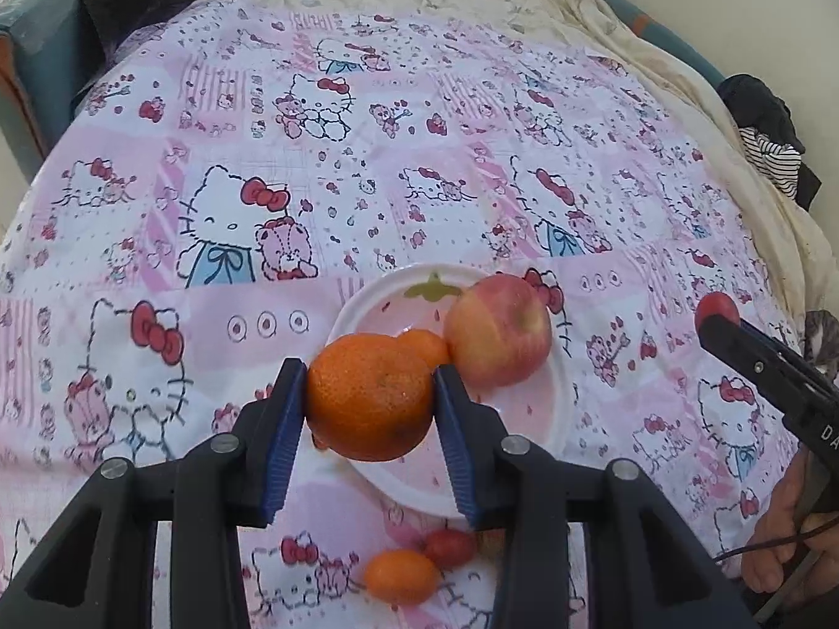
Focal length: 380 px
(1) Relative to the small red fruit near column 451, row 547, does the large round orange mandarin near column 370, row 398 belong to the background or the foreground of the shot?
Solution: the foreground
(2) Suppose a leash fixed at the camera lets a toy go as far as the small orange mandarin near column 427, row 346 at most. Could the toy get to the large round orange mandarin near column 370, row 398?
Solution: yes
